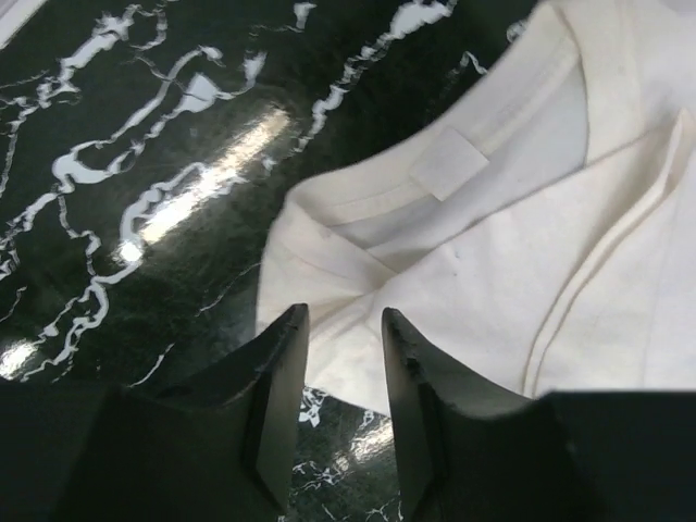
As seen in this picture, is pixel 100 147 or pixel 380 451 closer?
pixel 100 147

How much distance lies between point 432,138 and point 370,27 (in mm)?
60

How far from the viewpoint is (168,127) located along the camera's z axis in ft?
0.683

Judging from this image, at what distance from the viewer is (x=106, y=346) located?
0.239m

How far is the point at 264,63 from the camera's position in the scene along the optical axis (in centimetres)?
20.1

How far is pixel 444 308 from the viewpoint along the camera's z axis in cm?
23.1

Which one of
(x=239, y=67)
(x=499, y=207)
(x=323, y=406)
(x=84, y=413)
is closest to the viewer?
(x=84, y=413)

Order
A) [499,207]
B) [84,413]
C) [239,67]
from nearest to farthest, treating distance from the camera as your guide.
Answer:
[84,413], [239,67], [499,207]

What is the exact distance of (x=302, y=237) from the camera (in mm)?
205

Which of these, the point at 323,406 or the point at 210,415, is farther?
the point at 323,406

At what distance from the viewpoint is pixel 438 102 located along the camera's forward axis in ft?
0.685

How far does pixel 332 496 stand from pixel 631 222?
0.240 meters

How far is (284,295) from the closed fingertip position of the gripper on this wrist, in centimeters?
7.3

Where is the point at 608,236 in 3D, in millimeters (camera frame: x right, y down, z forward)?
(139, -15, 225)

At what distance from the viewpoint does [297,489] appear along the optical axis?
0.269m

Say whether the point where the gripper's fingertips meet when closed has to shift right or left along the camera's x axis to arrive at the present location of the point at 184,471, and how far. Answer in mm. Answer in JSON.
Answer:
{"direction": "left", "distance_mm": 19}

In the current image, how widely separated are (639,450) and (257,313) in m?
0.211

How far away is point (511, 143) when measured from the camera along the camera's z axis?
215mm

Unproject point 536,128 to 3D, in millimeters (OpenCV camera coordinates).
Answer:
(95, -69, 214)

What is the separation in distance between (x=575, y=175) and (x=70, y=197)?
0.860 ft

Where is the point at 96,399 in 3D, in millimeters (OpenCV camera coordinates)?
(-21, 11, 35)

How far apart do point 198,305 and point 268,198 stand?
71 mm

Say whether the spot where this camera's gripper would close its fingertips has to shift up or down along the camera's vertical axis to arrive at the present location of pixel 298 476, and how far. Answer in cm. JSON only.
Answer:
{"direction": "down", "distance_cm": 11.5}

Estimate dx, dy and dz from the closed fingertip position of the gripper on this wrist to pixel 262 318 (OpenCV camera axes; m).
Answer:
(-0.044, 0.009, 0.077)

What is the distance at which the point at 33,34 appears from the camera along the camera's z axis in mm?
195

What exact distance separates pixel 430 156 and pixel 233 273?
0.121 m

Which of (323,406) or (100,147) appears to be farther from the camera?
(323,406)
